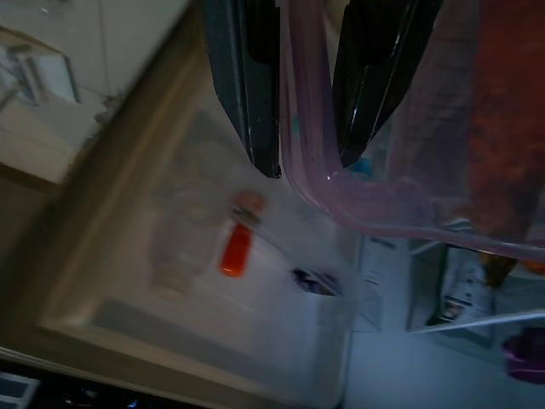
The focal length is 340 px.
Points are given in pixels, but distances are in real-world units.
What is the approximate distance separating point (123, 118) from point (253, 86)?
0.28 metres

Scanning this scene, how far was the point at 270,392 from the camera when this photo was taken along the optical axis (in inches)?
16.73

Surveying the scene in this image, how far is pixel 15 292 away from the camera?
9.13 inches

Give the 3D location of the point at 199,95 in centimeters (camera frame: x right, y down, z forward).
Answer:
(-7.9, -11.9, 35.3)

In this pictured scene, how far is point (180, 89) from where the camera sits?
13.75 inches

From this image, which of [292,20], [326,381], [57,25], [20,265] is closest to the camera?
[292,20]

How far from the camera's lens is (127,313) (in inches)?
11.36

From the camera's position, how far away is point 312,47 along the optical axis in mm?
80

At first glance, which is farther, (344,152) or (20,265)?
(20,265)

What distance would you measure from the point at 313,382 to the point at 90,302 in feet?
1.17

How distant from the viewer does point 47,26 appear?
35.21 inches

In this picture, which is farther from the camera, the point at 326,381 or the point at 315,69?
the point at 326,381

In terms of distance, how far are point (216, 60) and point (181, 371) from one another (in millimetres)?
334

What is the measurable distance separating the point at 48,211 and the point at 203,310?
0.571ft

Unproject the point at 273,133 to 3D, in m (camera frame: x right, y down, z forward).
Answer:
(0.000, -0.018, 0.081)

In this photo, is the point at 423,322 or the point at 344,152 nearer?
the point at 344,152

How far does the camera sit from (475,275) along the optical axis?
57.2 cm

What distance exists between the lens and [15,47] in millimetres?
923

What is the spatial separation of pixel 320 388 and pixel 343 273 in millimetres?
182

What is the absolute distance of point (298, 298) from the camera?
1.591ft

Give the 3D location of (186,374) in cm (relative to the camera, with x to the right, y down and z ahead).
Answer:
(-8.9, 16.5, 33.6)

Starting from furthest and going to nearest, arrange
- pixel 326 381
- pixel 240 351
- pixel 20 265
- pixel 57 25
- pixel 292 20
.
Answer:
pixel 57 25 > pixel 326 381 > pixel 240 351 > pixel 20 265 > pixel 292 20
